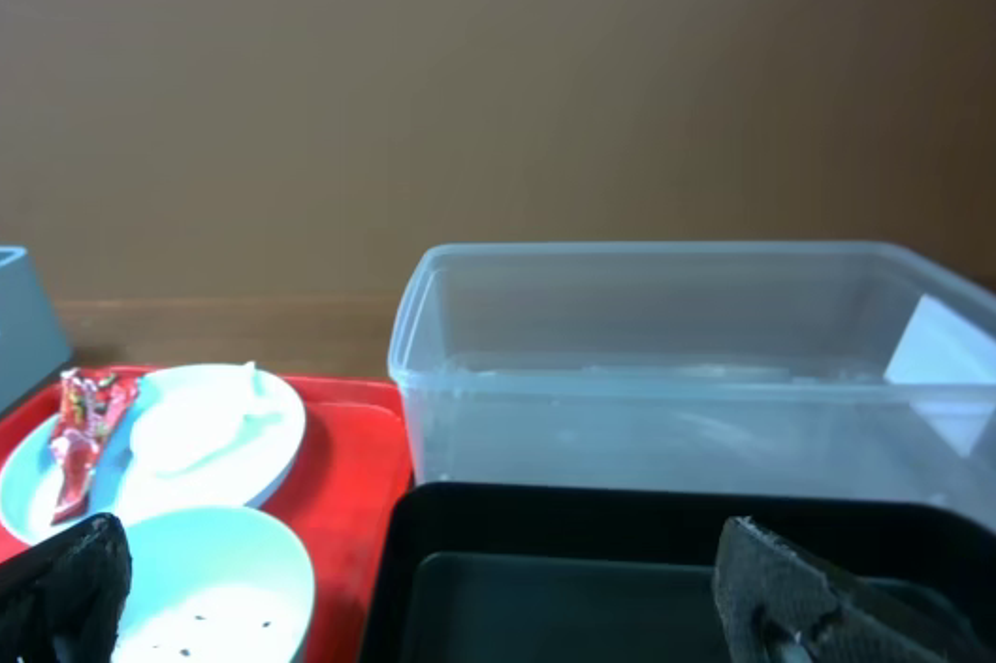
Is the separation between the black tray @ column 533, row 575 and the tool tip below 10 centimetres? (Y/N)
N
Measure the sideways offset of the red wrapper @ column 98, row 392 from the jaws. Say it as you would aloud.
Left twenty-three centimetres
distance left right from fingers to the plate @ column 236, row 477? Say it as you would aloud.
Left eleven centimetres
